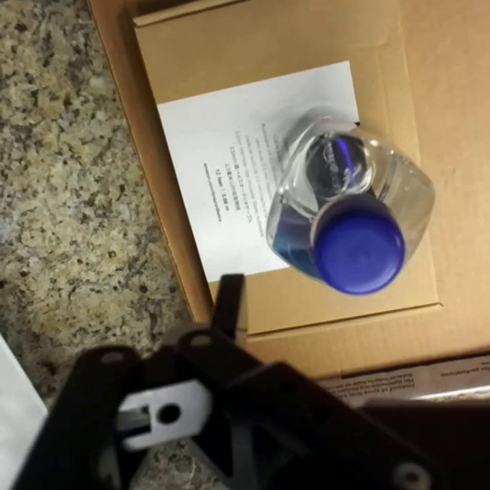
- the blue cap at 358,240 grasp width: 3.1cm
- the blue cap at 358,240 depth (from camera): 16.9cm
